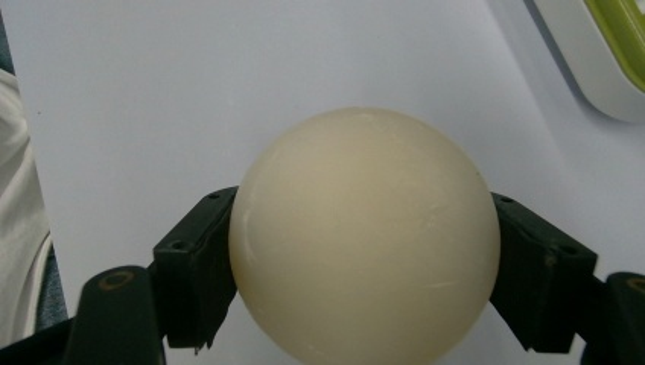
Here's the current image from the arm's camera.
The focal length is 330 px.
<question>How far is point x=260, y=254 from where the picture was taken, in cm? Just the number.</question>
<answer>6.7</answer>
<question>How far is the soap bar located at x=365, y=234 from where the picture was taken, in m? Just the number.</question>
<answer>0.062</answer>
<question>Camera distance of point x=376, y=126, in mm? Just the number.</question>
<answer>73</answer>
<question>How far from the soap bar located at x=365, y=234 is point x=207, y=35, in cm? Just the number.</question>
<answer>13.7</answer>
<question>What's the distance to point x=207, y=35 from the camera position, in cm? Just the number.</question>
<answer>15.5</answer>
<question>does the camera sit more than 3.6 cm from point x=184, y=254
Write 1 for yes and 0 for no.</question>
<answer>1</answer>
